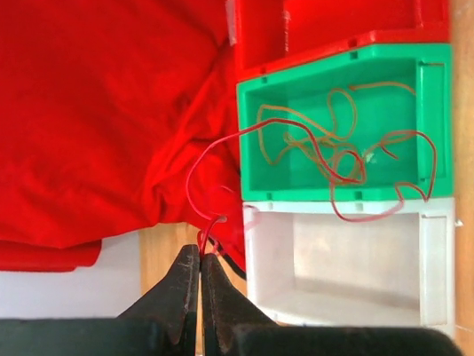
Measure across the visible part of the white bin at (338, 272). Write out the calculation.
True size ~ 18.3 cm
Edge pixels: (247, 266), (453, 266)
Apparent size = 453 - 247 = 206 px
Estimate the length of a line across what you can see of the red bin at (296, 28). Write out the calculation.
True size ~ 18.2 cm
Edge pixels: (237, 37), (448, 31)
Apparent size = sqrt((448 - 237)**2 + (37 - 31)**2) = 211 px
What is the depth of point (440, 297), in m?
0.31
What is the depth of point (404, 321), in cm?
34.0
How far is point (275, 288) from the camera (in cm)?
42.5
